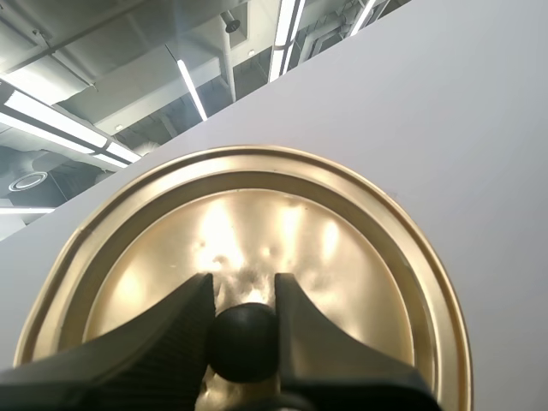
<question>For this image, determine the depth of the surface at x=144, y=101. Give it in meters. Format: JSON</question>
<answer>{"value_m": 1.92}</answer>
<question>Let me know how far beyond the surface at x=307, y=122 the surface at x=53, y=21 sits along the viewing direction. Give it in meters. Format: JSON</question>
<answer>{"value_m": 0.93}</answer>
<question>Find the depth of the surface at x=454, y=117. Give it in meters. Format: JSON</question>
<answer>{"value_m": 0.29}</answer>
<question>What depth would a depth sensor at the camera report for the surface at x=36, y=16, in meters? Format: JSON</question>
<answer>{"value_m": 1.18}</answer>
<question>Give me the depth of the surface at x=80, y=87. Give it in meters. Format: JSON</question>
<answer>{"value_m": 1.56}</answer>
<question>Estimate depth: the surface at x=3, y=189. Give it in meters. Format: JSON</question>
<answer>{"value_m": 1.50}</answer>
